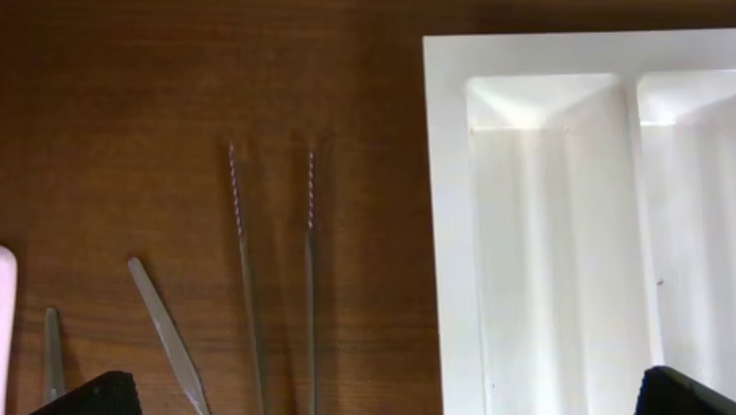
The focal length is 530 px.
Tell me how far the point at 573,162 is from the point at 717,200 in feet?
0.268

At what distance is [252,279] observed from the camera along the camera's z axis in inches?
10.71

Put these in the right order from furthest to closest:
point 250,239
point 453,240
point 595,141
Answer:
1. point 250,239
2. point 595,141
3. point 453,240

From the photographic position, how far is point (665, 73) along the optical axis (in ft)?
0.757

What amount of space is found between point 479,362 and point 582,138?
0.128 m

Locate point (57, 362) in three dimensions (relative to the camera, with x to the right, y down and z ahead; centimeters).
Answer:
(-15.5, 7.8, 26.8)

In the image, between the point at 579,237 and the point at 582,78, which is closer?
the point at 582,78

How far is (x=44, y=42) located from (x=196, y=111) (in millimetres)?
93

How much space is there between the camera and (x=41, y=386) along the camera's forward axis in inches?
10.53

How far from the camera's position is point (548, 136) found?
275 millimetres

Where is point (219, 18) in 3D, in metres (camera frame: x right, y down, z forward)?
(-0.081, -0.103, 0.292)

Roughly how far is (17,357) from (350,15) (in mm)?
247

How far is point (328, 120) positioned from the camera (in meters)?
0.283

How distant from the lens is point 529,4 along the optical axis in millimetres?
290

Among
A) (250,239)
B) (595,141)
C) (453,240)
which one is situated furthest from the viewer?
(250,239)

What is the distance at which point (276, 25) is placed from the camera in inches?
11.44

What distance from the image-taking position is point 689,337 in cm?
26.3

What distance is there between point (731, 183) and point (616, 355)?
0.371 feet

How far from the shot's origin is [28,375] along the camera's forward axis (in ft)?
0.880

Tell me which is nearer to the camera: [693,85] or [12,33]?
[693,85]

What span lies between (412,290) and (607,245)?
98 mm

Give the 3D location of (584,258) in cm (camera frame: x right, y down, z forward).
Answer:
(11.1, 2.6, 26.4)

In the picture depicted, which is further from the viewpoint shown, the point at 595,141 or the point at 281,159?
the point at 281,159
